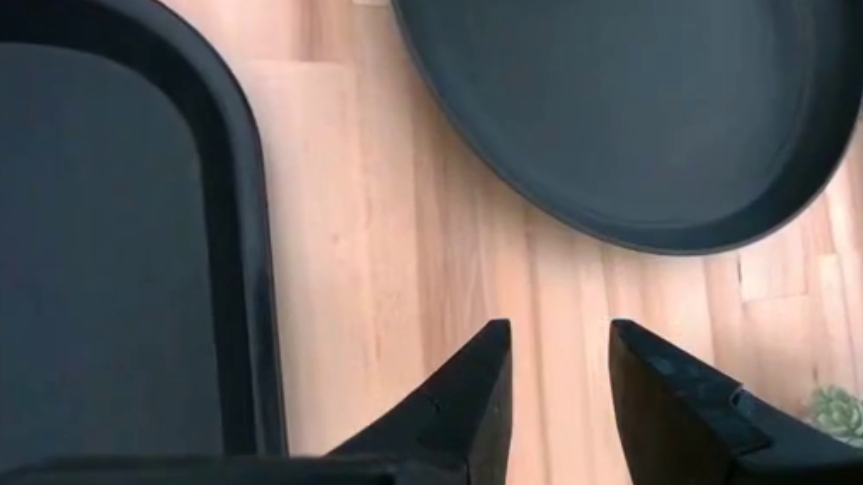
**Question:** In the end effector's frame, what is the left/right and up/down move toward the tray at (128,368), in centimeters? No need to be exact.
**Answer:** It's 15 cm left and 5 cm down.

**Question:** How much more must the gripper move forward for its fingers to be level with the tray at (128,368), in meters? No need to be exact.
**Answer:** 0.07 m.

